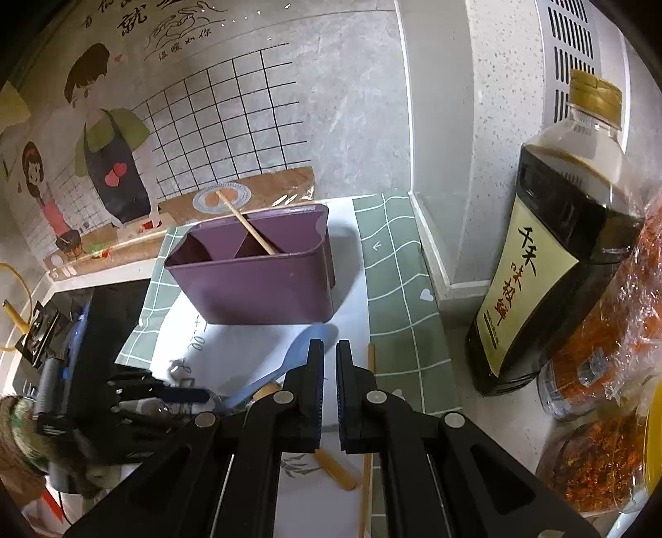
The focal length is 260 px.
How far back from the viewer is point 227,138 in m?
0.31

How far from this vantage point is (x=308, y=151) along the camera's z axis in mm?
328

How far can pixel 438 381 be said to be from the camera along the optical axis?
207 millimetres

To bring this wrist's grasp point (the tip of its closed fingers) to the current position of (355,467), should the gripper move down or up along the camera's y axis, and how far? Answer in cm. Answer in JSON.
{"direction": "down", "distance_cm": 12.4}

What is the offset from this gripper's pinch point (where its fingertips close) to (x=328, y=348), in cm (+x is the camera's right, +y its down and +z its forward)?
(-0.3, 3.6, 13.8)

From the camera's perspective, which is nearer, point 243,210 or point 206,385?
point 206,385

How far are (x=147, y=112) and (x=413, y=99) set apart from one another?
1.306 ft

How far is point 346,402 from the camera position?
0.244 feet

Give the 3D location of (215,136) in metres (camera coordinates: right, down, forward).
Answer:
(-0.170, -0.214, 0.306)

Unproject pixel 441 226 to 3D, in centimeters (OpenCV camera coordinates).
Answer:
(11.8, -5.8, 24.8)

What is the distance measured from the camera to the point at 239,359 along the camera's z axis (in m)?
0.27

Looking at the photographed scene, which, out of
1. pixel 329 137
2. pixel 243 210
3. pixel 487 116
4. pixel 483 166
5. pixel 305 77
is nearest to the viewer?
pixel 487 116

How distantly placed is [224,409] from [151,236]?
40.6cm

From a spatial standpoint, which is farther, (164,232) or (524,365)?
(164,232)

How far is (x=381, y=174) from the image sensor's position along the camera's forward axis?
13.75 inches

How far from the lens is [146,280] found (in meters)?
0.40

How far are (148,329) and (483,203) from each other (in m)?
0.45

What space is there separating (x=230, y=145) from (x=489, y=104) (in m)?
0.34

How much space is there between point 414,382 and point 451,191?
181 mm

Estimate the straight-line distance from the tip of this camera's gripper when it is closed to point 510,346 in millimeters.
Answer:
131

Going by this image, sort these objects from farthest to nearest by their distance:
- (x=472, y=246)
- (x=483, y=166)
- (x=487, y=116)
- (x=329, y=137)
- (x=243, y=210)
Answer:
(x=243, y=210), (x=329, y=137), (x=472, y=246), (x=483, y=166), (x=487, y=116)

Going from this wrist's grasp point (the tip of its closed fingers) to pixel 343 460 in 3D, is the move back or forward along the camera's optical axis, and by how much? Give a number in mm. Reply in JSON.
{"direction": "forward", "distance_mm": 53}

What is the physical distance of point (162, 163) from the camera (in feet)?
1.08

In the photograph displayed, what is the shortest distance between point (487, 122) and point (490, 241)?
0.10m

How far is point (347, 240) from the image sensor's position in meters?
0.36

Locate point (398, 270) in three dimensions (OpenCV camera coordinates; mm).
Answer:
(79, -13, 287)

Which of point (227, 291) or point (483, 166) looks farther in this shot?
point (227, 291)
